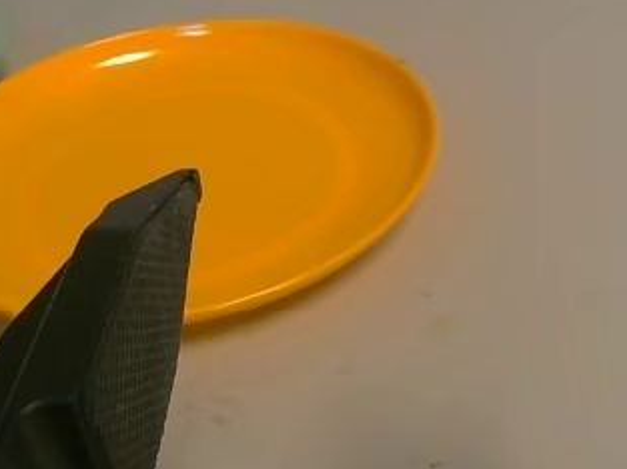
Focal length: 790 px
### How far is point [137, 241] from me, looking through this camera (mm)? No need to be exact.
around 102 mm

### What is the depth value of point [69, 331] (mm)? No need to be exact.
around 90 mm

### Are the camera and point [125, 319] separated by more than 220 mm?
no

